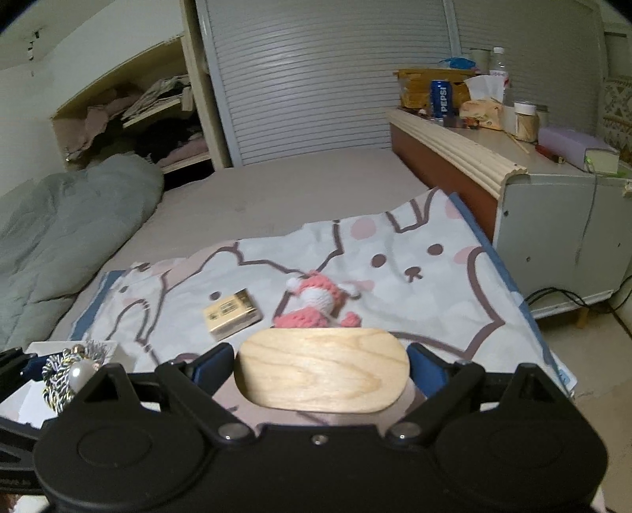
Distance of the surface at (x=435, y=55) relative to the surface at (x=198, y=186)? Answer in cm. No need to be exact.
roughly 99 centimetres
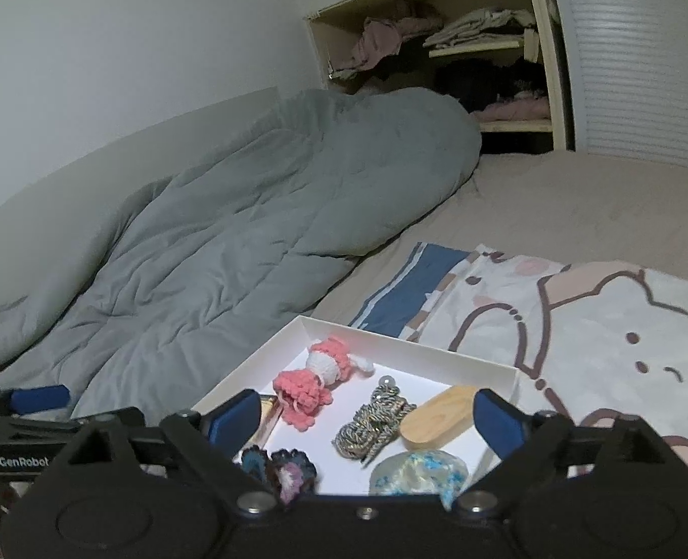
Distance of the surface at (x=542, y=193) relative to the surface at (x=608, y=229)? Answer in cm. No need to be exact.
roughly 22 centimetres
